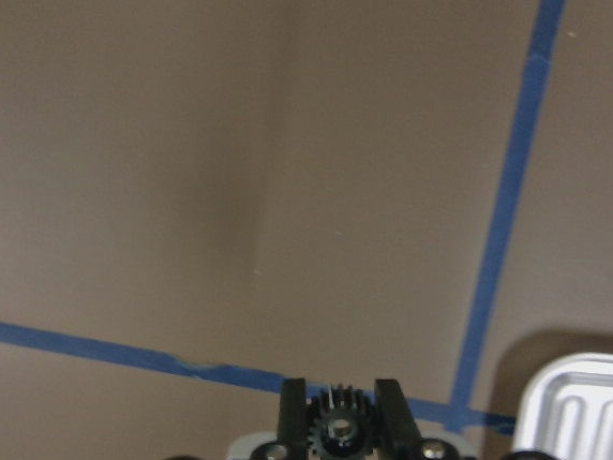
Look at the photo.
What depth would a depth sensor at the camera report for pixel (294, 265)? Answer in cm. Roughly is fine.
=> 23 cm.
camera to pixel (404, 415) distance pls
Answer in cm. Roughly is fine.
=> 13 cm.
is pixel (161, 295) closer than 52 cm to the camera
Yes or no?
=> Yes.
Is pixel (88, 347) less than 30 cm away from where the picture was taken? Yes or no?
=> Yes.
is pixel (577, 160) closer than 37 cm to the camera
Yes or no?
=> Yes.
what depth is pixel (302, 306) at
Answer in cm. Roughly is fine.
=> 23 cm.
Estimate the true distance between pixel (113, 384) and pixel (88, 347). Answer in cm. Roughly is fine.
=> 2 cm.
